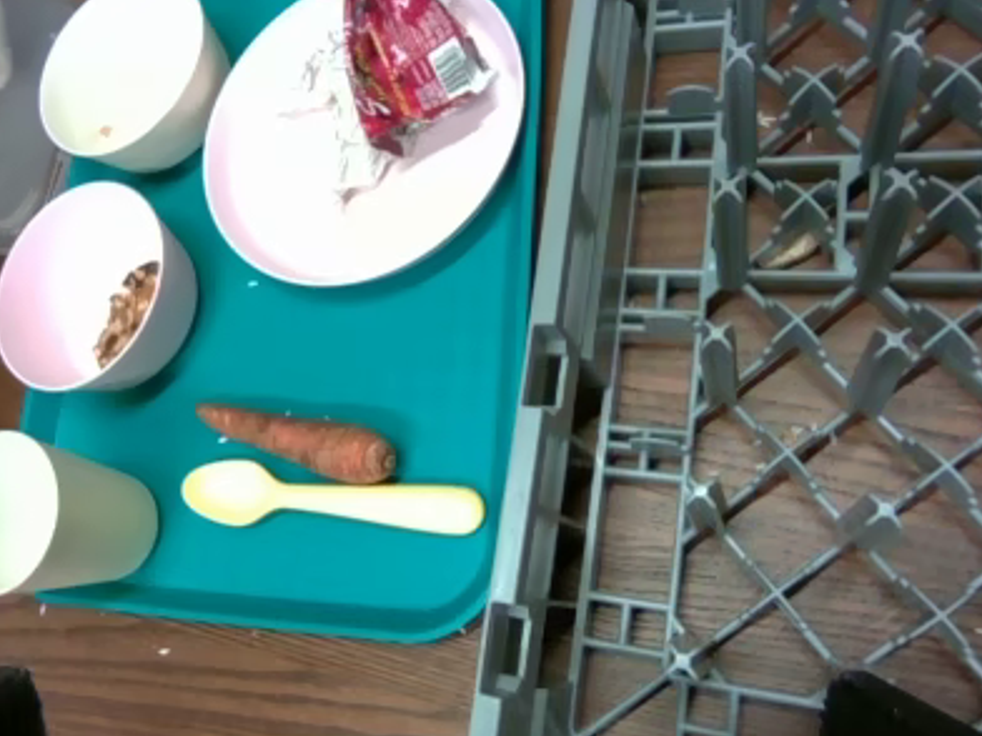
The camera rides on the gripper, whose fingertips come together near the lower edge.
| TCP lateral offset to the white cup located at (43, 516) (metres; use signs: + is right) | -0.177 |
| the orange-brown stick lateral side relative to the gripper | left |
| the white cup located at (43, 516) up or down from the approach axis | down |
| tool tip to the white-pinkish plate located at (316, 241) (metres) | 0.374 |
